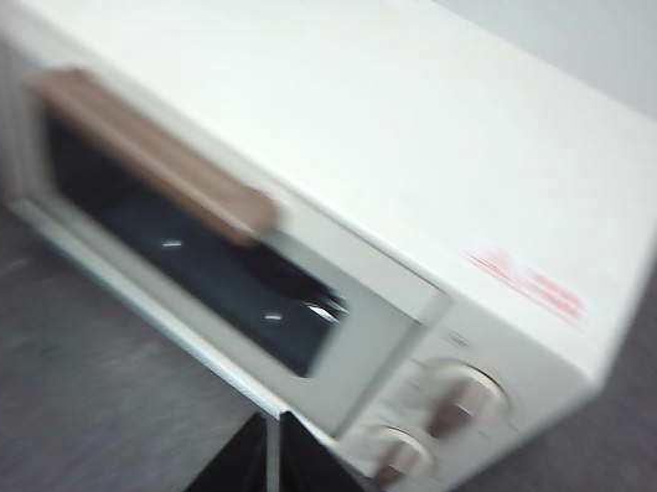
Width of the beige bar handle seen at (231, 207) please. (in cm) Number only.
2.3
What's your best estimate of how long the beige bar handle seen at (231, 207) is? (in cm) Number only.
12.7
